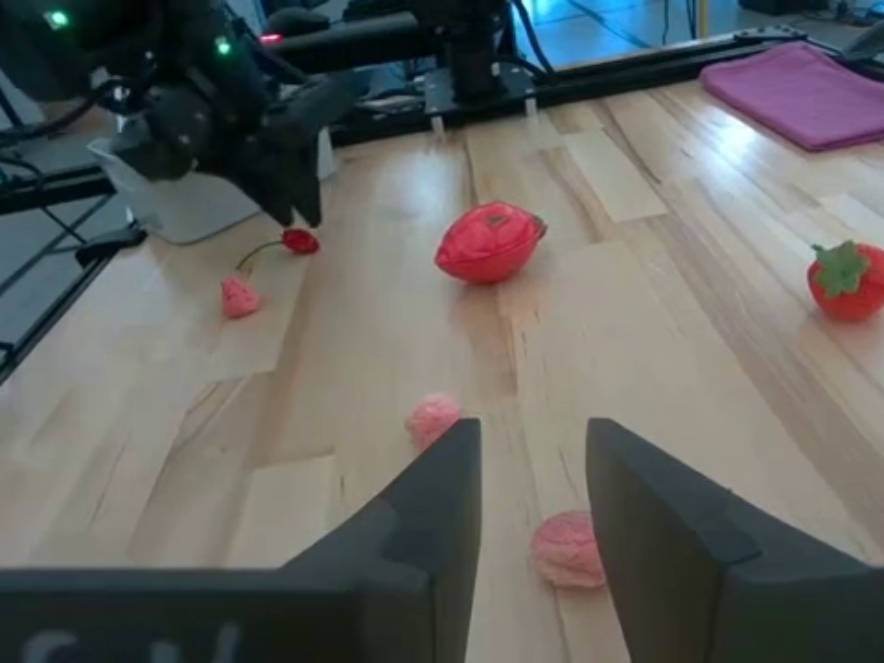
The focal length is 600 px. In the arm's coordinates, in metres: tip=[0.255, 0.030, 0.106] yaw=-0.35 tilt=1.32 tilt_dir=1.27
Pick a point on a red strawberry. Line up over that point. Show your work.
Red strawberry: at (851, 269)
Spot straight below the gripper: below the picture
Error right in the picture ≈ 0.152 m
Error up in the picture ≈ 0.175 m
Picture right, in the arm's axes = (cos(yaw), sin(yaw)) = (cos(-0.35), sin(-0.35)) = (0.939, -0.343)
Picture up, in the arm's axes = (-sin(yaw), cos(yaw)) = (0.343, 0.939)
Move = error right × picture right + error up × picture up = 0.152 × (0.939, -0.343) + 0.175 × (0.343, 0.939) = (0.203, 0.112) m
New position = tip + move = (0.255, 0.030) + (0.203, 0.112) = (0.458, 0.142) m
Distance to move = √(0.203² + 0.112²) = 0.232 m
Lined up to begin with (within 0.02 m)? 0.232 ≥ 0.02, so no
